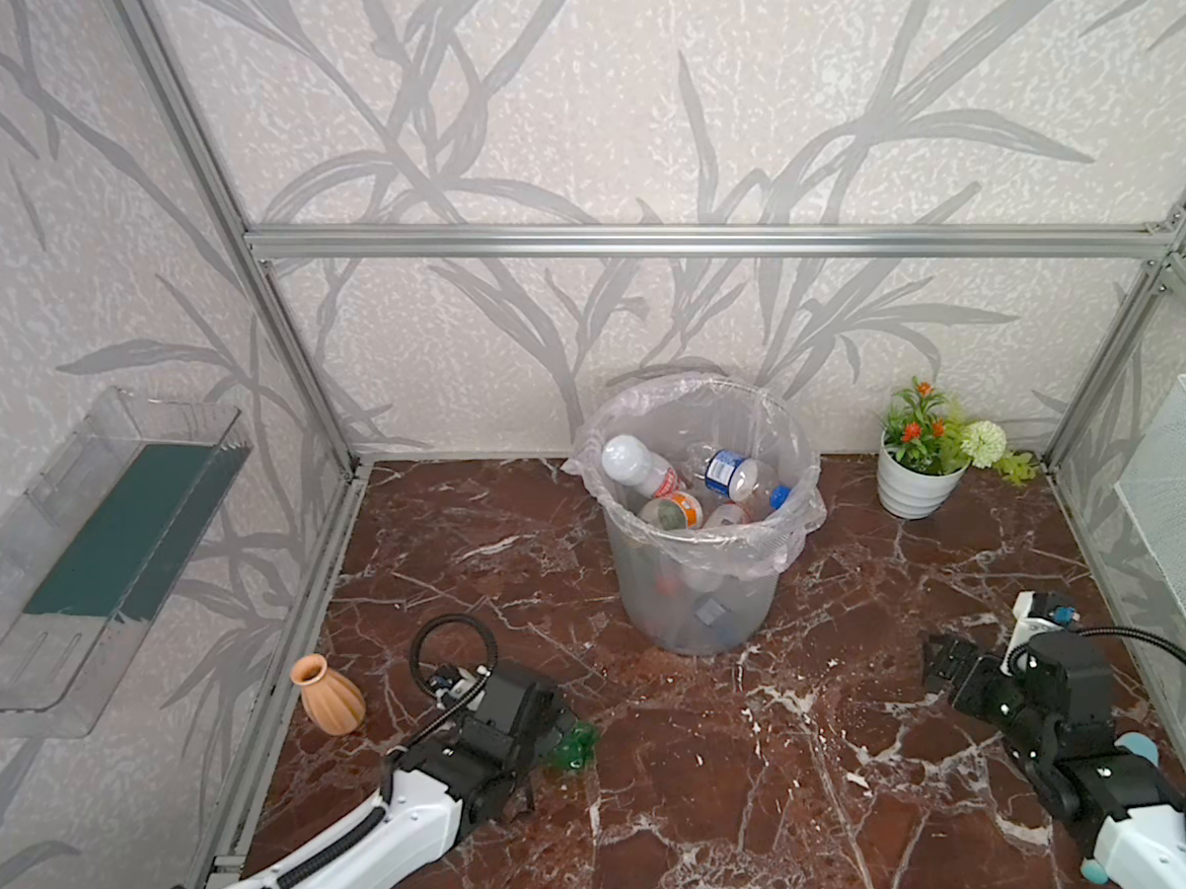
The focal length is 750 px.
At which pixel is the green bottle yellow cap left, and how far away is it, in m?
(583, 746), 0.876 m
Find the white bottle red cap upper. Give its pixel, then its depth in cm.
(627, 458), 87.2 cm
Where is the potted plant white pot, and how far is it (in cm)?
(905, 494), 109.4 cm
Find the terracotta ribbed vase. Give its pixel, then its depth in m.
(336, 704), 0.875 m
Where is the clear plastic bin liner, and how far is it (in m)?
(667, 416), 0.936 m
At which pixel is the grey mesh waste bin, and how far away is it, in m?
(692, 605), 0.918 m
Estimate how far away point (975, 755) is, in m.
0.915
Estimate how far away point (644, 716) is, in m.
0.946
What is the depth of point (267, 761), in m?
0.928
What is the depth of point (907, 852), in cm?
84.2
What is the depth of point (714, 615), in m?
0.937
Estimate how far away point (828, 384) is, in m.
1.170
